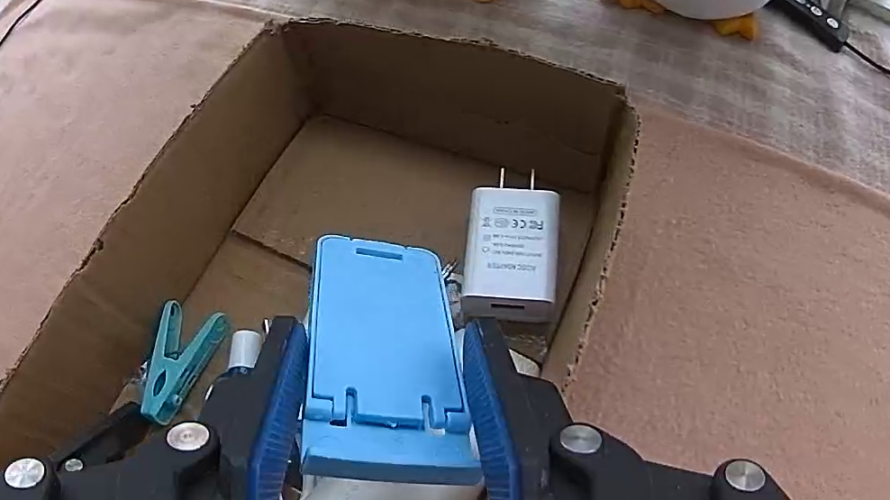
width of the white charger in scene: 3.4 cm
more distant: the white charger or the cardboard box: the cardboard box
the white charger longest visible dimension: 5.1 cm
